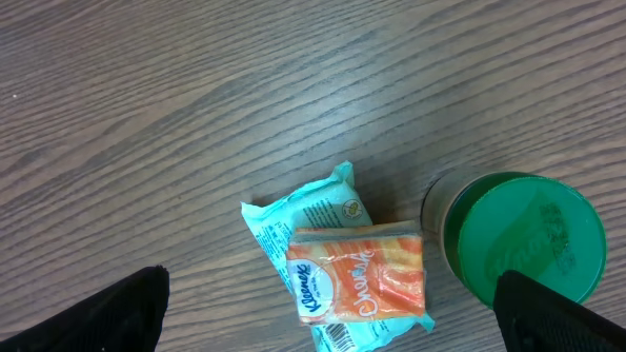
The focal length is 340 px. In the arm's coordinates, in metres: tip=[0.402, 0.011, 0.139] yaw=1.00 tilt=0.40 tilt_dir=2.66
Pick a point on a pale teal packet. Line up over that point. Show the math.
Pale teal packet: pixel (323, 204)
Going straight down, the gripper lands at: (340, 214)
Error right in the image ≈ -0.011 m
Error up in the image ≈ 0.006 m
Image right, in the arm's axes = (cos(yaw), sin(yaw)) = (cos(1.00), sin(1.00)) = (0.540, 0.841)
Image up, in the arm's axes = (-sin(yaw), cos(yaw)) = (-0.841, 0.540)
Move = error right × image right + error up × image up = -0.011 × (0.540, 0.841) + 0.006 × (-0.841, 0.540) = (-0.011, -0.006) m
Goal = tip + move = (0.402, 0.011) + (-0.011, -0.006) = (0.391, 0.005) m
Distance to move = √((-0.011)² + (-0.006)²) = 0.013 m
Lined up to begin with (within 0.02 m)? 0.013 < 0.02, so yes
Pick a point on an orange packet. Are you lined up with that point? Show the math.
Orange packet: pixel (354, 266)
Going straight down, the gripper lands at: (340, 214)
Error right in the image ≈ 0.007 m
Error up in the image ≈ -0.020 m
Image right, in the arm's axes = (cos(yaw), sin(yaw)) = (cos(1.00), sin(1.00)) = (0.540, 0.841)
Image up, in the arm's axes = (-sin(yaw), cos(yaw)) = (-0.841, 0.540)
Move = error right × image right + error up × image up = 0.007 × (0.540, 0.841) + (-0.020) × (-0.841, 0.540) = (0.021, -0.005) m
Goal = tip + move = (0.402, 0.011) + (0.021, -0.005) = (0.423, 0.006) m
Distance to move = √(0.021² + (-0.005)²) = 0.022 m
Lined up (within 0.02 m)? 0.022 ≥ 0.02, so no
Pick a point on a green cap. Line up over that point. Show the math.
Green cap: pixel (531, 230)
Going straight down, the gripper lands at: (340, 214)
Error right in the image ≈ 0.086 m
Error up in the image ≈ 0.004 m
Image right, in the arm's axes = (cos(yaw), sin(yaw)) = (cos(1.00), sin(1.00)) = (0.540, 0.841)
Image up, in the arm's axes = (-sin(yaw), cos(yaw)) = (-0.841, 0.540)
Move = error right × image right + error up × image up = 0.086 × (0.540, 0.841) + 0.004 × (-0.841, 0.540) = (0.043, 0.074) m
Goal = tip + move = (0.402, 0.011) + (0.043, 0.074) = (0.445, 0.085) m
Distance to move = √(0.043² + 0.074²) = 0.086 m
Lined up to begin with (within 0.02 m)? 0.086 ≥ 0.02, so no
